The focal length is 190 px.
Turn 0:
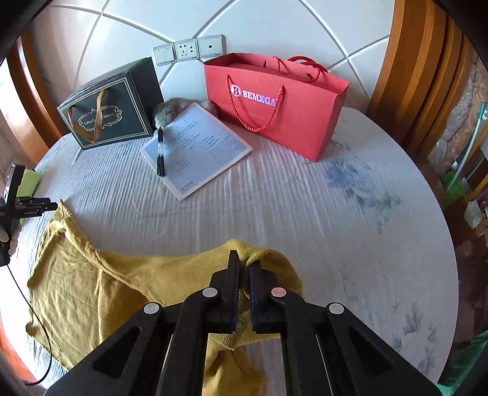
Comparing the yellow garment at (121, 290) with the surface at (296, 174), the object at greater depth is the surface at (296, 174).
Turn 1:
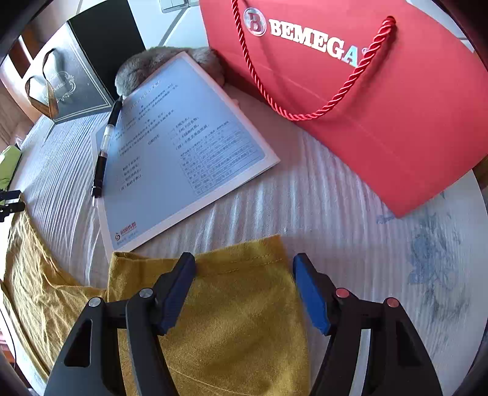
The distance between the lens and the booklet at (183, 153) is 151 millimetres.
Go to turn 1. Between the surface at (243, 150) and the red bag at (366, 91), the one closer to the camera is the red bag at (366, 91).
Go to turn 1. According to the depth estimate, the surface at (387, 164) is 104 millimetres from the camera.
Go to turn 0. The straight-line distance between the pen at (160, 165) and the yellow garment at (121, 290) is 227 millimetres.
